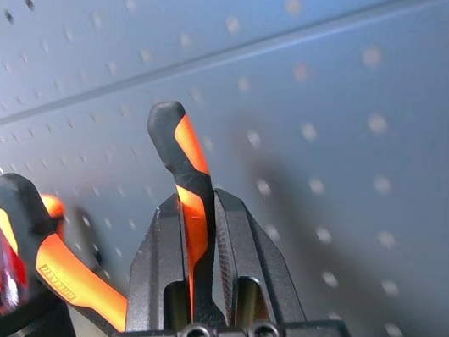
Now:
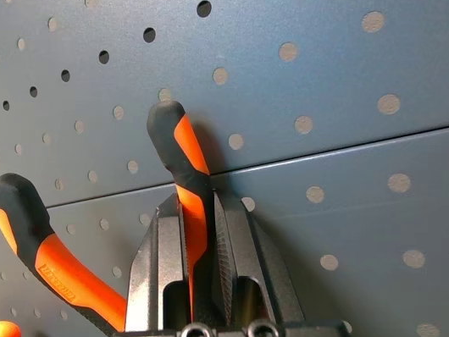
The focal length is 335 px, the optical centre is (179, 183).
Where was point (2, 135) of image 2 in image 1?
[30, 35]
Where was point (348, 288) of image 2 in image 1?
[324, 155]
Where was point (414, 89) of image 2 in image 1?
out of view
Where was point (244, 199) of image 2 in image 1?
[240, 81]
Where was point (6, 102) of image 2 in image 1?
[28, 1]
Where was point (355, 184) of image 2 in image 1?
[334, 61]
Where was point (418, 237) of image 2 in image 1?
[384, 107]
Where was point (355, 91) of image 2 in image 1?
out of view
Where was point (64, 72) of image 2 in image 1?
out of view
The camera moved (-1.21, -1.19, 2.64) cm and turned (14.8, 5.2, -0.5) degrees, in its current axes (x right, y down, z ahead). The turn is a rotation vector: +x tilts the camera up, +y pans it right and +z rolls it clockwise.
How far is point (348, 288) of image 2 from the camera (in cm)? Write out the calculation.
Same point in image 1: (324, 155)
Lens distortion: small
Without the rotation = (324, 155) rotated by (-14.8, -5.2, 0.5) degrees = (290, 243)
Parallax in x = 290 - 348 = -58 px
Pixels from centre = 290 - 179 = 111 px
Depth = (focal length * move right - pixels from centre * move ahead) / parallax = (335 * (-1.21) - 111 * 2.64) / (-58) = (-405.35 - 293.04) / (-58) = -698.39 / (-58) = 12.0 cm
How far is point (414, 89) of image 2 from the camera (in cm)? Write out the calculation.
Same point in image 1: out of view, so can't triangulate
Depth by eye: about 10.0 cm
